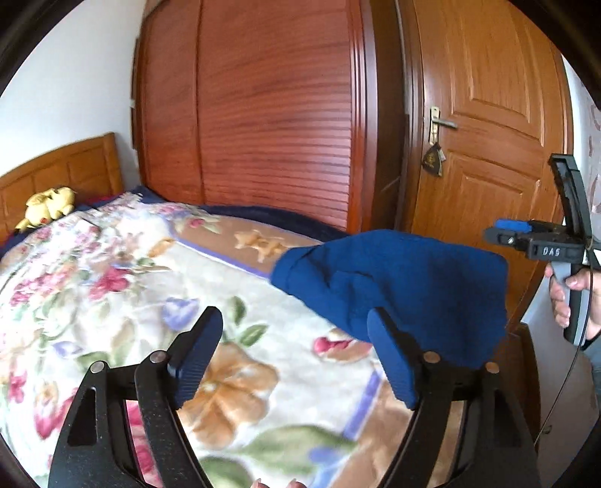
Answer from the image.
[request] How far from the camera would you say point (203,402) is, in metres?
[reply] 0.233 m or so.
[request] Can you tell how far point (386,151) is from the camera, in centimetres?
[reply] It's roughly 60.7 cm from the lens.
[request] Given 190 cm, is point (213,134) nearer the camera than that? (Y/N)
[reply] Y
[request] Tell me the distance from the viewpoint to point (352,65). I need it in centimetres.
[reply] Point (352,65) sits about 41.7 cm away.
